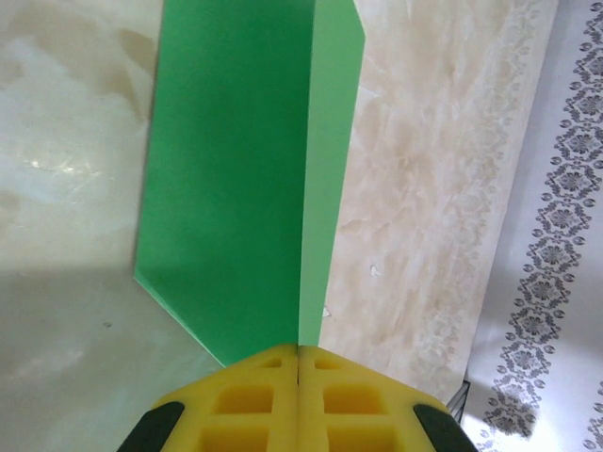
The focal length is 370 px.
Fingertips to the green sheet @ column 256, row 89: how far (centimeters)?
7.1 cm
